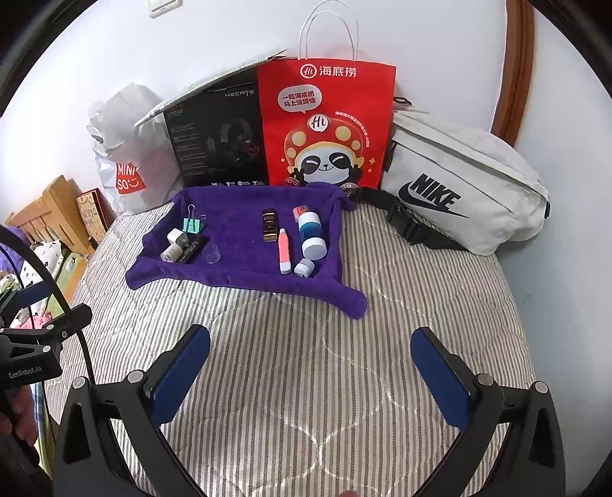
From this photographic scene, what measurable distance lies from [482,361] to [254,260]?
1.251 ft

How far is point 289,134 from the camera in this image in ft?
1.25

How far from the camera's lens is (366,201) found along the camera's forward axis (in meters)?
0.46

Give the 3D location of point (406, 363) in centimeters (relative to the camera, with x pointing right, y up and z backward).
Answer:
(12.0, -13.1, -25.8)

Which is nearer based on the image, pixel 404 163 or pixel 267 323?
pixel 267 323

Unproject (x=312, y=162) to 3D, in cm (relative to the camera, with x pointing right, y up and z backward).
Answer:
(0.2, 18.4, -41.7)

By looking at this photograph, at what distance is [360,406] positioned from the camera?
0.23 m

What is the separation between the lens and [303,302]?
0.32 metres

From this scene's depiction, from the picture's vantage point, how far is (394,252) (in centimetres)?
37.6

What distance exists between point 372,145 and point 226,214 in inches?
12.13

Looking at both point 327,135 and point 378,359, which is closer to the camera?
point 378,359

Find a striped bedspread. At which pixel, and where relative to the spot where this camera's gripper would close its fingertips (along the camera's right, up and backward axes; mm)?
(306, 344), offset (-7, -70, -151)

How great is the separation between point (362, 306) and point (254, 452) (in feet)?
0.74

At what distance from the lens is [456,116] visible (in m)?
0.39

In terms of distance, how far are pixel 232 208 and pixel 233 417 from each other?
37.3 centimetres

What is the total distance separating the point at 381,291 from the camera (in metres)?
0.33

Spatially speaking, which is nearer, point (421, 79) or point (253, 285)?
point (253, 285)

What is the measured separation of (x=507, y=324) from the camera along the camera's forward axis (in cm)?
27.6
